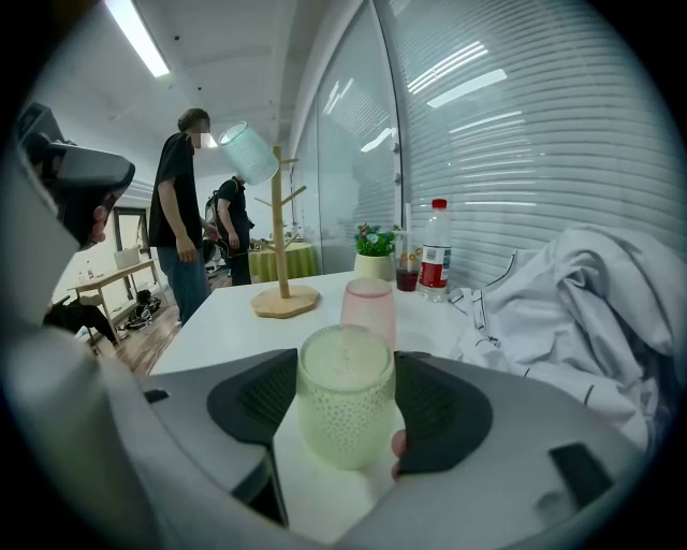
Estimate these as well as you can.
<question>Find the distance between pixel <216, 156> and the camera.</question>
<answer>approx. 294.8 centimetres</answer>
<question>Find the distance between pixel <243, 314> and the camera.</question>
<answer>approx. 31.2 centimetres</answer>
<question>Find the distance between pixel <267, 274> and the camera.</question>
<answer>approx. 160.0 centimetres</answer>
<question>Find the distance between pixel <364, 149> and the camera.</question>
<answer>approx. 65.9 centimetres</answer>
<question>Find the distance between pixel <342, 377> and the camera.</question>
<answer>approx. 7.6 centimetres</answer>
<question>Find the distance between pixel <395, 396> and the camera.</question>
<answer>approx. 8.1 centimetres</answer>
